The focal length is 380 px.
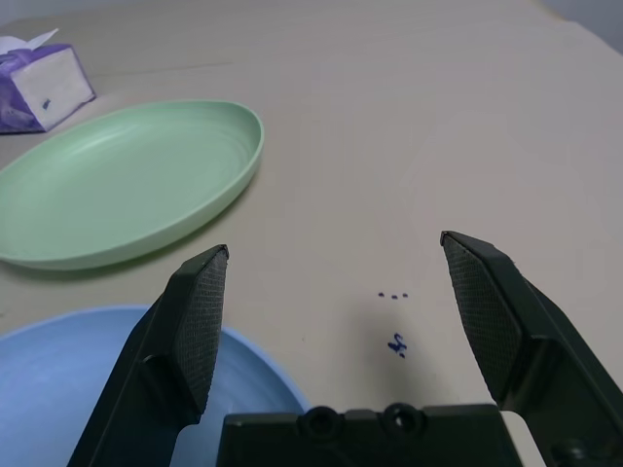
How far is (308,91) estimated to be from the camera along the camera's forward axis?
0.350m

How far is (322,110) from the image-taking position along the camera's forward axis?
0.318 meters

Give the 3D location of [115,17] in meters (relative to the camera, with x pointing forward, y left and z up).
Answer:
(0.732, 0.369, 0.418)

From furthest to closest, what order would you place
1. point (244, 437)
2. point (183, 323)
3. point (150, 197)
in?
1. point (150, 197)
2. point (183, 323)
3. point (244, 437)

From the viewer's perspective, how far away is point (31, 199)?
0.263 metres

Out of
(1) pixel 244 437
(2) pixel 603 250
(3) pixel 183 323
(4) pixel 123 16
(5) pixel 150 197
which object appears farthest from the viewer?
(4) pixel 123 16

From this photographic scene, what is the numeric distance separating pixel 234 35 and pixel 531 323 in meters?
0.549

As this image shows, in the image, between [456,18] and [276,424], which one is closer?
[276,424]

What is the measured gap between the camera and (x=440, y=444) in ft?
0.195

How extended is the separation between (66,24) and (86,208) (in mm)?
690

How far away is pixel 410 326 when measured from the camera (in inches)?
6.25

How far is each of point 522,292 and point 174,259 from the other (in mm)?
168

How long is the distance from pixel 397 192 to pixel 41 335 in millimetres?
197

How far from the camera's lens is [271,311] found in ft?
0.563

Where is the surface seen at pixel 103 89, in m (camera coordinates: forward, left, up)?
(0.416, 0.222, 0.157)

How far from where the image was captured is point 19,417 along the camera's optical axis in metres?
0.146

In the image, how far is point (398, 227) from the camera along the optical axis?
0.205m

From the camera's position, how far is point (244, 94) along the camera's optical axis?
0.360 meters

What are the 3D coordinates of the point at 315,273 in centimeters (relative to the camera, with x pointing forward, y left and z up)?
(18.6, -0.5, -2.0)

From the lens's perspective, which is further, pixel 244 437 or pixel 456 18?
pixel 456 18

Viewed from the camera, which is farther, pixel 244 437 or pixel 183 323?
pixel 183 323

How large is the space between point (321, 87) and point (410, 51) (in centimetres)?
11.8

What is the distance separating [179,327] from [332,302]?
0.095 meters
